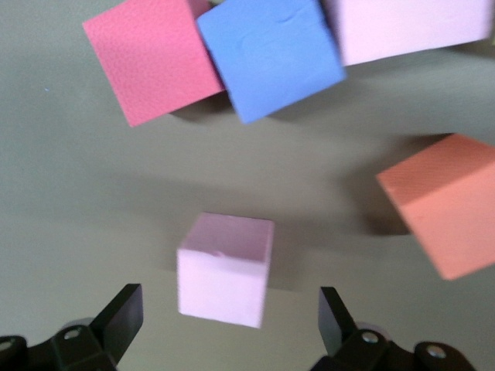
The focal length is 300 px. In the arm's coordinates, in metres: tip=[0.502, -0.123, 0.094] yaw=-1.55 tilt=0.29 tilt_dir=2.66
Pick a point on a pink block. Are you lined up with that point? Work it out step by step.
Pink block: at (225, 266)
Spot straight below the gripper: (244, 254)
Offset right in the picture ~ -0.012 m
Offset up in the picture ~ -0.006 m
Picture right, in the arm's axes = (cos(yaw), sin(yaw)) = (cos(-1.55), sin(-1.55)) = (0.021, -1.000)
Picture up, in the arm's axes = (-sin(yaw), cos(yaw)) = (1.000, 0.021)
Move = offset right * picture right + offset up * picture up = -0.012 * (0.021, -1.000) + (-0.006) * (1.000, 0.021) = (-0.006, 0.012) m
Goal = tip + move = (0.502, -0.123) + (-0.006, 0.012) = (0.496, -0.111) m
Distance to move = sqrt((-0.006)**2 + 0.012**2) = 0.013 m
Lined up (within 0.02 m)? 0.013 < 0.02, so yes
